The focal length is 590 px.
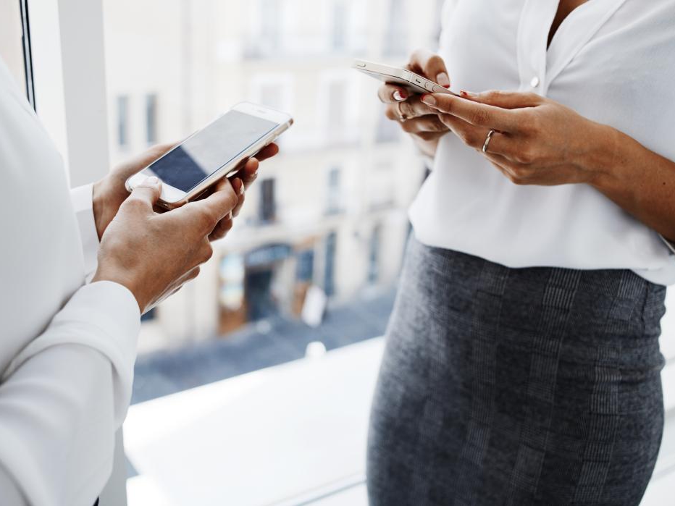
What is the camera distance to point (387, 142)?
325 centimetres

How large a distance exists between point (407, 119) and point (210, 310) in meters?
2.15

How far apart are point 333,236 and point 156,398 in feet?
5.87

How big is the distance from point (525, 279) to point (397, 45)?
2.71 metres

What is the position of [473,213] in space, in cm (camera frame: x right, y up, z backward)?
(18, 5, -77)

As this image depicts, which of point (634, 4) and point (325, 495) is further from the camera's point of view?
point (325, 495)

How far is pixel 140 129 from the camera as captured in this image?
8.15 feet

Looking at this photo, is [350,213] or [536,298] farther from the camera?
[350,213]

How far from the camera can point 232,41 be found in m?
2.82

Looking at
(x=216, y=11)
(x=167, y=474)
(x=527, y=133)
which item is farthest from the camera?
(x=216, y=11)

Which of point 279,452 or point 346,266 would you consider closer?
point 279,452

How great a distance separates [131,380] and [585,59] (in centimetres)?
58

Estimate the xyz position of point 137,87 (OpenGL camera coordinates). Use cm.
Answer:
(-82, 68, -245)

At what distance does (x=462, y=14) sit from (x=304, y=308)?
89.6 inches

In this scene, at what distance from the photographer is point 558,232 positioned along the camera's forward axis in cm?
71

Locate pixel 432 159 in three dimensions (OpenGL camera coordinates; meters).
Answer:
(0.15, 0.14, -0.92)

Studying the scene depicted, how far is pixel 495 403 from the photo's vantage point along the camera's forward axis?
78cm

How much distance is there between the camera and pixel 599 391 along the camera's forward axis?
705mm

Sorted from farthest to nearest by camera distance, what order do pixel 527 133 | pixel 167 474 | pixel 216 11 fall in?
pixel 216 11, pixel 167 474, pixel 527 133

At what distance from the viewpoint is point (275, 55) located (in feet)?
9.57

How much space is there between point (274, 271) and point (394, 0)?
1.53m

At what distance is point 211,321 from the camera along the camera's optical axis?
108 inches

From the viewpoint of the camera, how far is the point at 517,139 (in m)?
0.62
